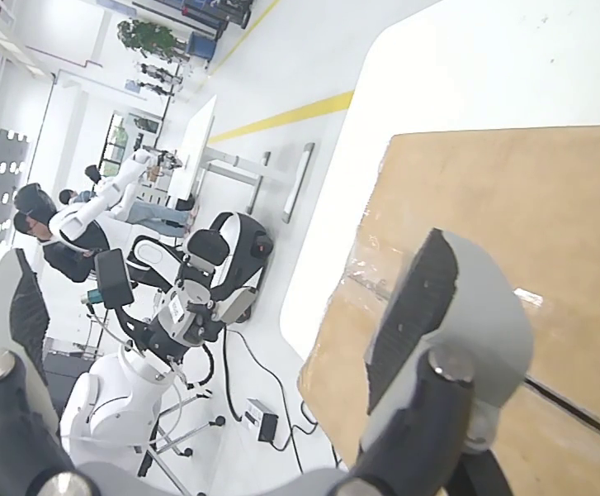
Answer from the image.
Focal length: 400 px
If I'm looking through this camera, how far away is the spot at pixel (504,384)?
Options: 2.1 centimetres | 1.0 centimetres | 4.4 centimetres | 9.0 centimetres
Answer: 9.0 centimetres
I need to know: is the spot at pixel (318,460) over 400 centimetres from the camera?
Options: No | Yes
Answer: No
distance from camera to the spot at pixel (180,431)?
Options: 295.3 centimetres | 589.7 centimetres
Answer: 295.3 centimetres
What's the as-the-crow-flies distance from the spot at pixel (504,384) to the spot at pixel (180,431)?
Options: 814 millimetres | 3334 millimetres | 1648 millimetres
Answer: 3334 millimetres
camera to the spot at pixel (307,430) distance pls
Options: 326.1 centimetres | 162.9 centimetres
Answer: 162.9 centimetres
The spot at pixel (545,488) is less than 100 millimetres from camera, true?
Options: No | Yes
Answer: No
